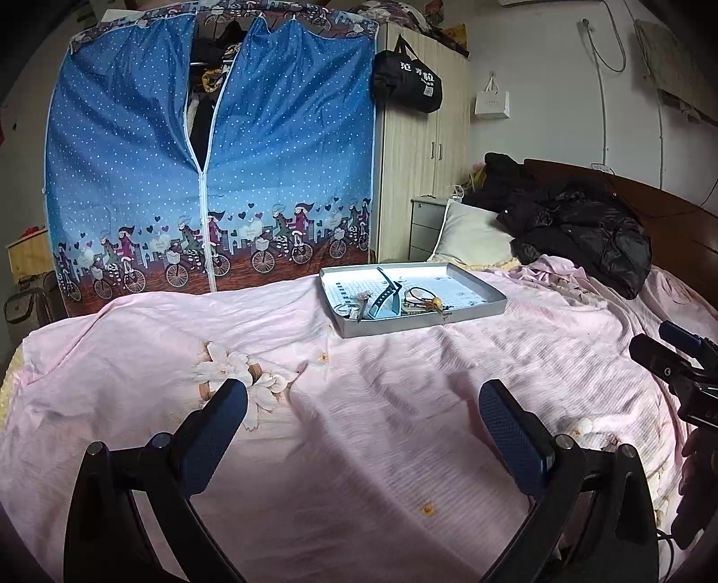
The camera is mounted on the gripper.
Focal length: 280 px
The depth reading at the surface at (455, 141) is 141.3 centimetres.
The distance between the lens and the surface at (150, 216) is 76.8 centimetres.
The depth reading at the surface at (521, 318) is 49.8 centimetres.
